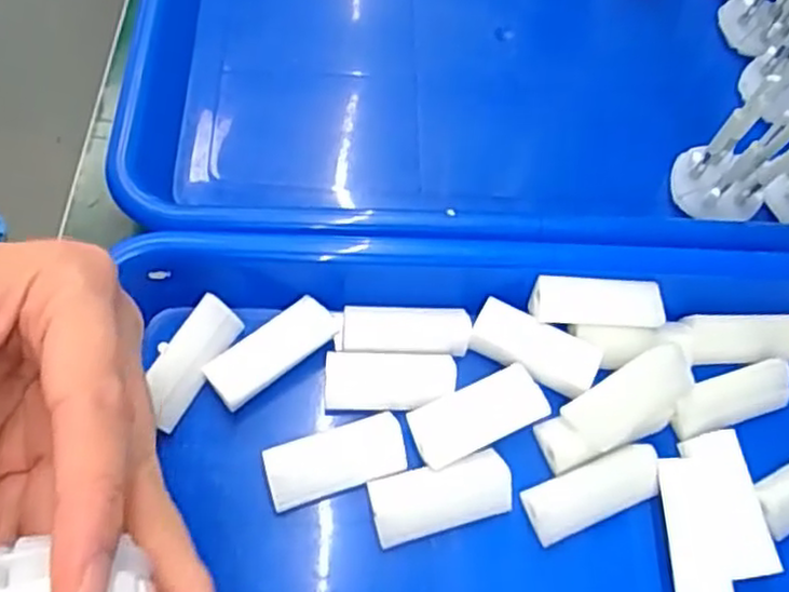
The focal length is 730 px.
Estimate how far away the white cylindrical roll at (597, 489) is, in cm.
24.5
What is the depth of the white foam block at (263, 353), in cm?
26.0
